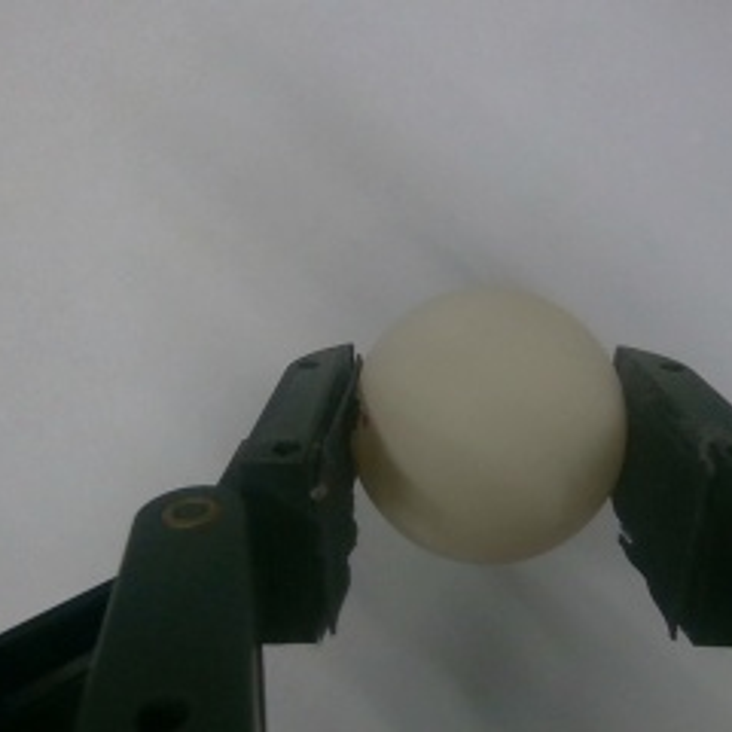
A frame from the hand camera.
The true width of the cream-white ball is four centimetres.
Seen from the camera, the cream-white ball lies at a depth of nine centimetres.
